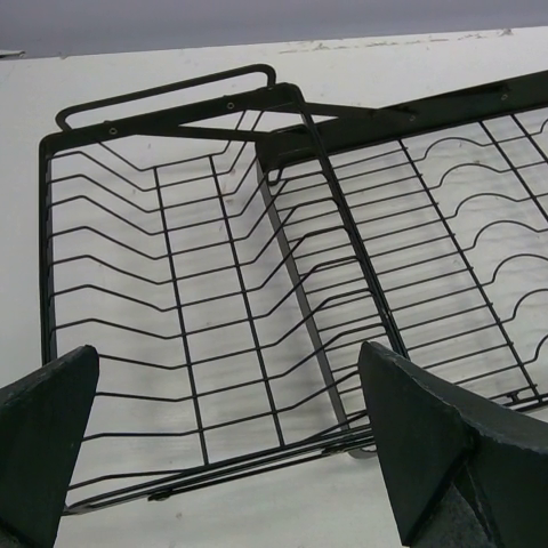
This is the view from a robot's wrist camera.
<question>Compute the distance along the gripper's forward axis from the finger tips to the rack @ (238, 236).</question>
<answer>9.4in</answer>
